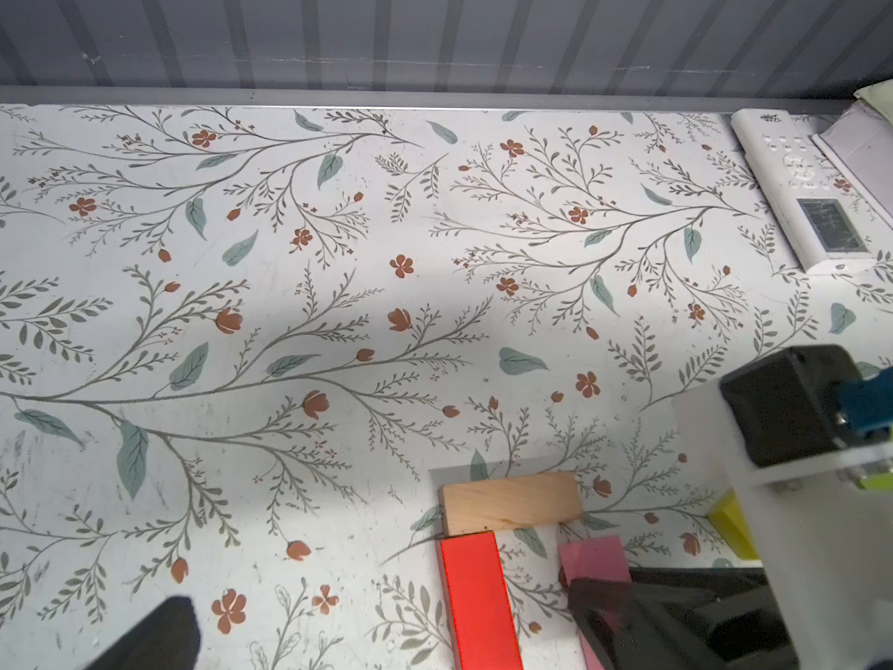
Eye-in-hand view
Operator: If this photo were rotated a quarter turn clockwise, would the pink block at pixel [591, 558] end up above or below the yellow block at pixel [728, 520]?
Robot: above
Operator: If the pink block at pixel [591, 558] switched sides relative to the gripper, would it end up on the camera's right?
Robot: no
Operator: Would a robot that believes the yellow block at pixel [728, 520] is further right than the red block at pixel [482, 621] in this view be mistaken?
Robot: no
Operator: Swiping the plain tan block at pixel [504, 503] toward the gripper: left or right, from the camera's view?
Robot: left
